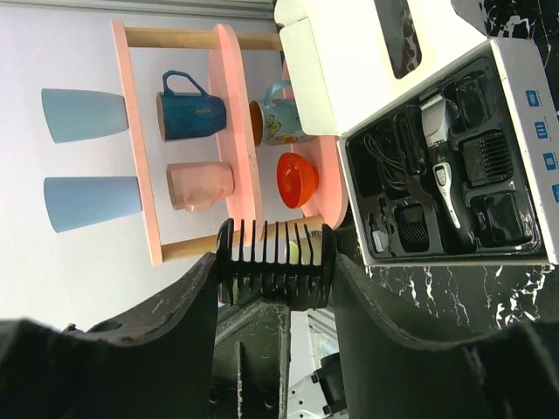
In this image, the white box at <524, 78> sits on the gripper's right.
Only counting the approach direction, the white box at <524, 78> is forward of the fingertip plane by 21 cm.
